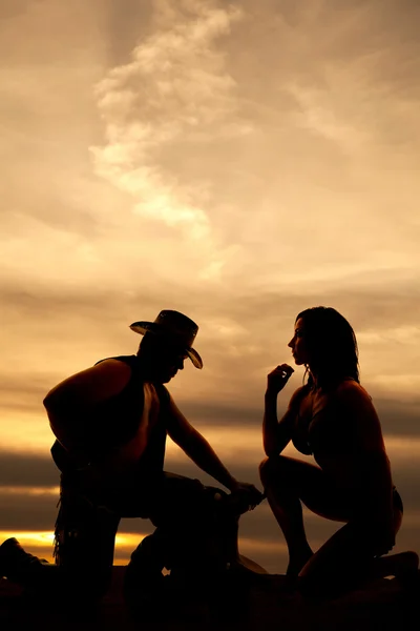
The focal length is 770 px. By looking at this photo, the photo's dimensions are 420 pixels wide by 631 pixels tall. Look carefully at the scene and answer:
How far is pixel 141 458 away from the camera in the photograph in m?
6.16

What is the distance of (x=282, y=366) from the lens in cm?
654

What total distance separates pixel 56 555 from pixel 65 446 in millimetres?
858

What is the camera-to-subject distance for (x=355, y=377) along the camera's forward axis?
6.47m

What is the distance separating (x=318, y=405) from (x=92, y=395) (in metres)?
1.85

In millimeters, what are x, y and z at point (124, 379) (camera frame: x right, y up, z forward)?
(-661, -491, 5957)

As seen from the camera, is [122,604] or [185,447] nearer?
[122,604]

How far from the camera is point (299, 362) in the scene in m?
6.59

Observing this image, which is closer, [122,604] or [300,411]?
[122,604]

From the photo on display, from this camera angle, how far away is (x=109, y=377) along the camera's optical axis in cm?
586

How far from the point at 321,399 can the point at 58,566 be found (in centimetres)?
242

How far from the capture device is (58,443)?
596 cm

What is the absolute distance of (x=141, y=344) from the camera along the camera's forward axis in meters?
6.34

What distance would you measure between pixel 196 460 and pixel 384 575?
1.83m

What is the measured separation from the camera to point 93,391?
5727 mm

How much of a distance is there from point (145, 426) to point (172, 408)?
1.92 ft

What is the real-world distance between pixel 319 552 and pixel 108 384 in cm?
203

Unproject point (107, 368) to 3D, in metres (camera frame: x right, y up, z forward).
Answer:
(-0.78, -0.41, 5.91)

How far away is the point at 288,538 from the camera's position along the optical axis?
250 inches

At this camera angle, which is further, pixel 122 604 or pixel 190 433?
pixel 190 433

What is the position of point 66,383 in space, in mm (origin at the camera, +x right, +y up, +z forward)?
(-1050, -496, 5648)
